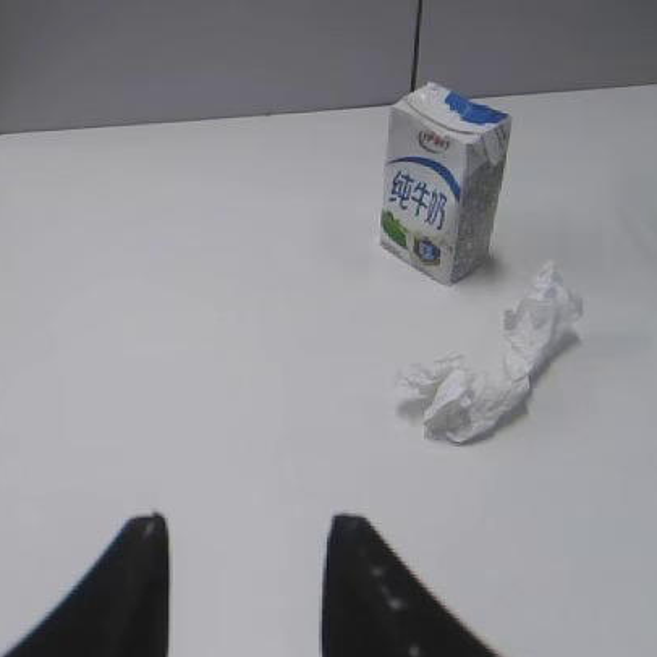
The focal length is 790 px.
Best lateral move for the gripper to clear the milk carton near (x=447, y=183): left.
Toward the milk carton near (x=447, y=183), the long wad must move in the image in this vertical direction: up.
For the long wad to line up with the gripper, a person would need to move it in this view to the left.
